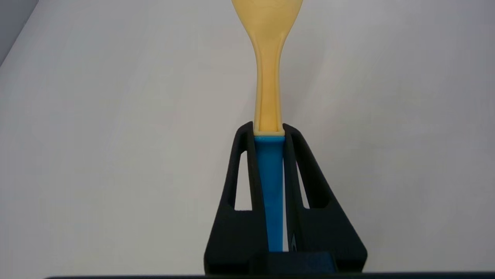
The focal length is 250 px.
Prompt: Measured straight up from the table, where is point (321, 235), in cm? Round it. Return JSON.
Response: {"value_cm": 16}

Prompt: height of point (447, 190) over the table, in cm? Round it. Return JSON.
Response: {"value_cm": 0}

